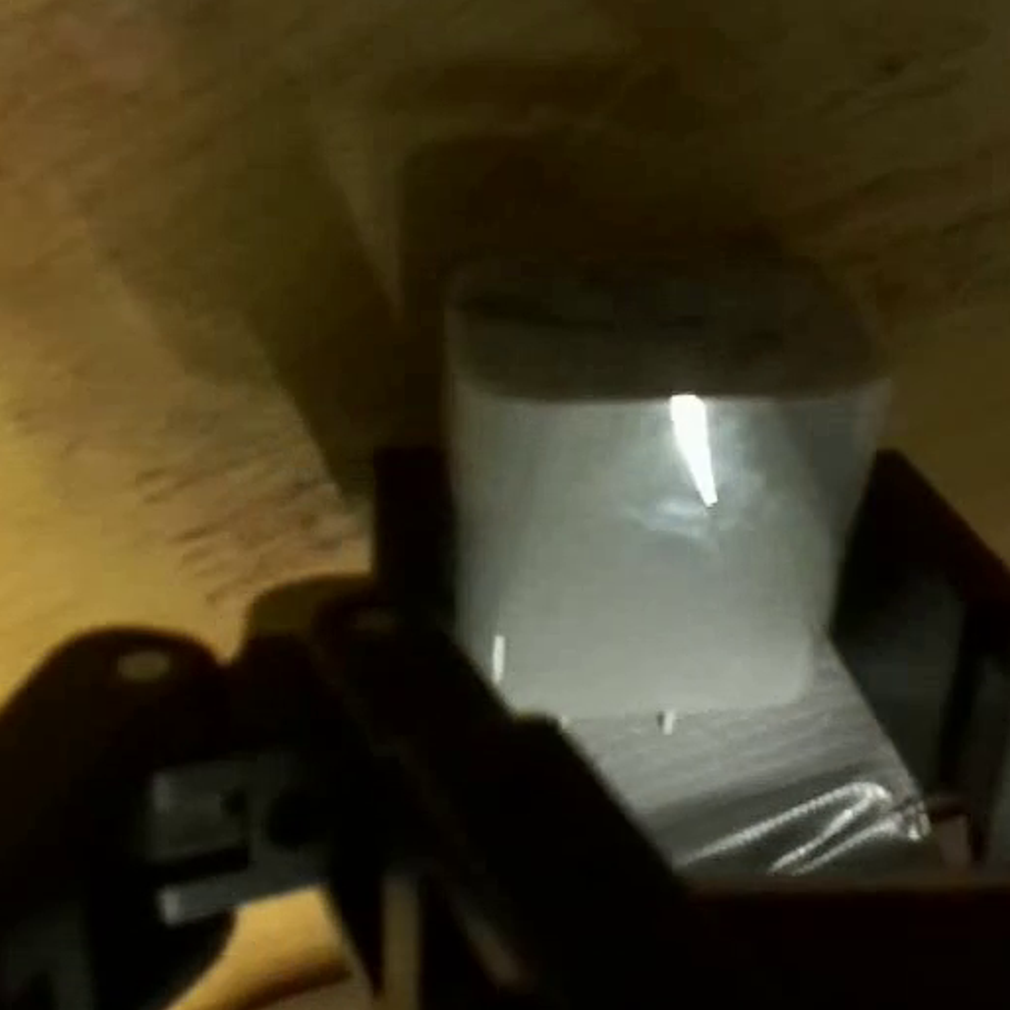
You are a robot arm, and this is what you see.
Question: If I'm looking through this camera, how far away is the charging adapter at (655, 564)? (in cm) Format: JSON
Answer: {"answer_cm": 14.3}

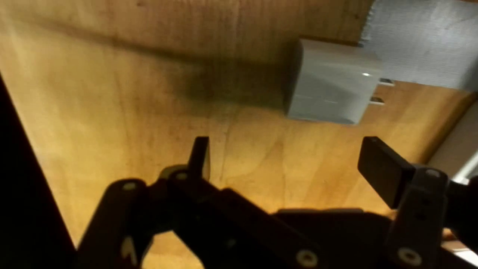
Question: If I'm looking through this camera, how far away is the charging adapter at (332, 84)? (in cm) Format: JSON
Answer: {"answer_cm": 14.9}

